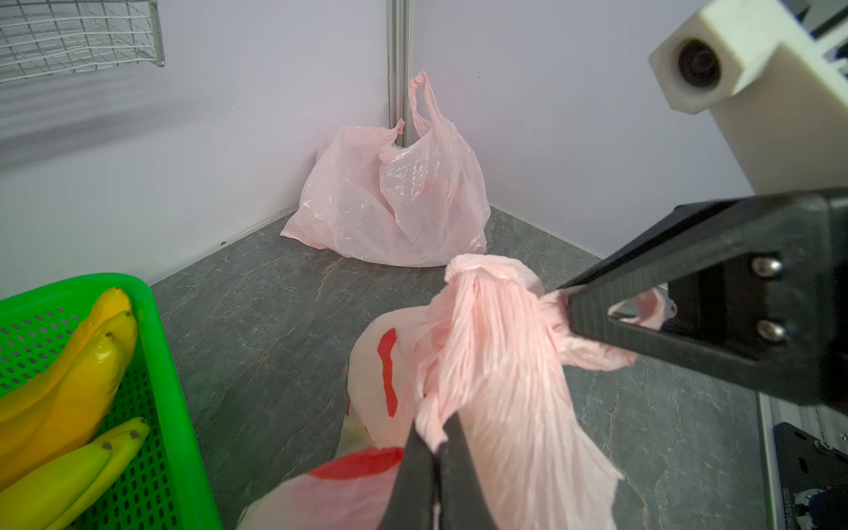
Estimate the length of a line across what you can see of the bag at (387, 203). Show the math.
True span ≈ 24.7 cm
Edges: (337, 133), (433, 266)
Apparent span = √((433 - 337)² + (266 - 133)²) = 164 px
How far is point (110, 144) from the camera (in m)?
0.35
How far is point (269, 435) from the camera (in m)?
0.30
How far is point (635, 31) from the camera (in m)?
0.41
